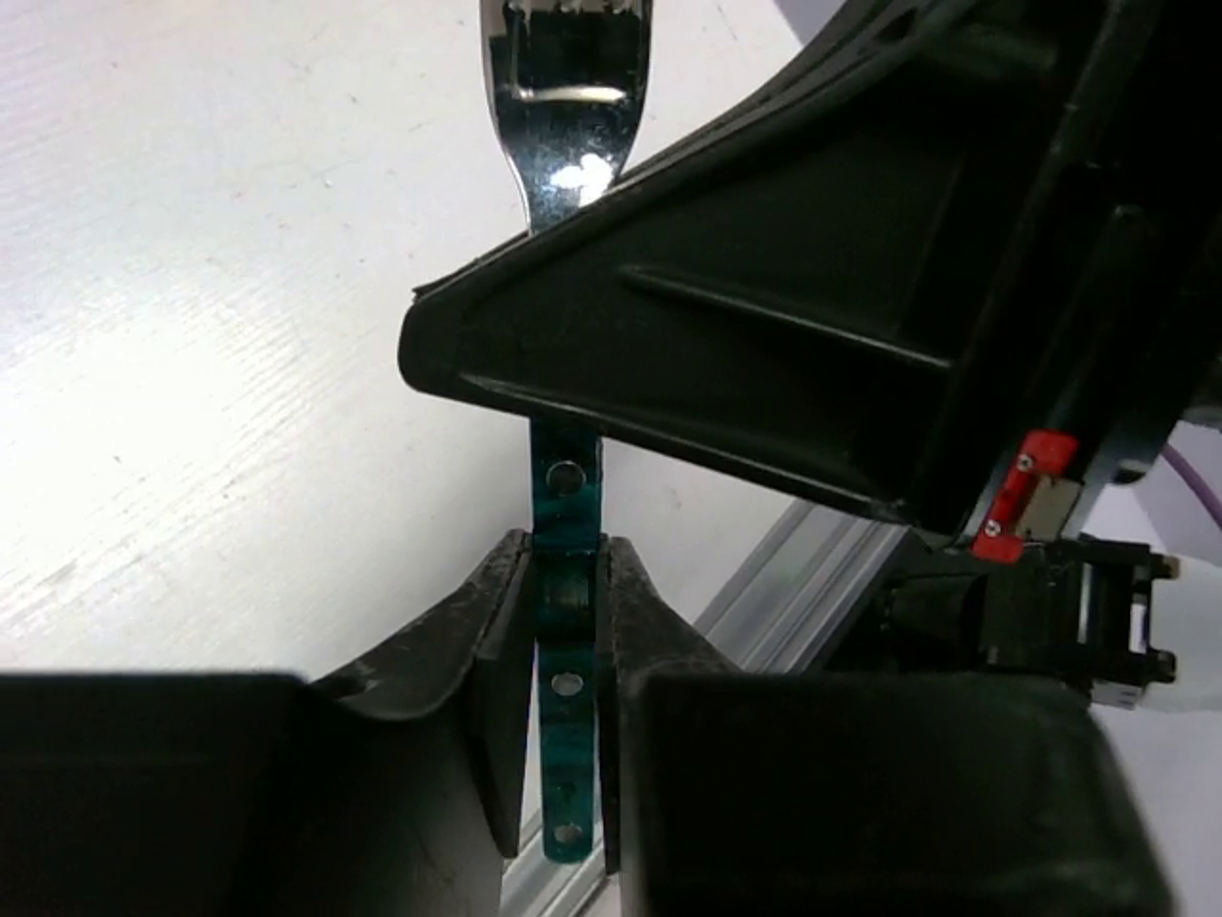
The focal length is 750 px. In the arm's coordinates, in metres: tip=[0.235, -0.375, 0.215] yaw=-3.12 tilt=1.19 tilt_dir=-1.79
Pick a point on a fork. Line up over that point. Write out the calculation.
Fork: at (558, 98)
Spot straight below the gripper: (347, 600)
Offset right in the picture ≈ -0.029 m, ignoring height (the point only appears right of the landing spot because of the viewpoint)
Offset up in the picture ≈ 0.058 m
Picture right, in the arm's axes = (cos(yaw), sin(yaw)) = (cos(-3.12), sin(-3.12)) = (-1.000, -0.022)
Picture up, in the arm's axes = (-sin(yaw), cos(yaw)) = (0.022, -1.000)
Move = offset right × picture right + offset up × picture up = -0.029 × (-1.000, -0.022) + 0.058 × (0.022, -1.000) = (0.030, -0.057) m
Goal = tip + move = (0.235, -0.375) + (0.030, -0.057) = (0.265, -0.432) m
Distance to move = √(0.030² + (-0.057)²) = 0.064 m
Lined up before moving (within 0.02 m)? 0.064 ≥ 0.02, so no
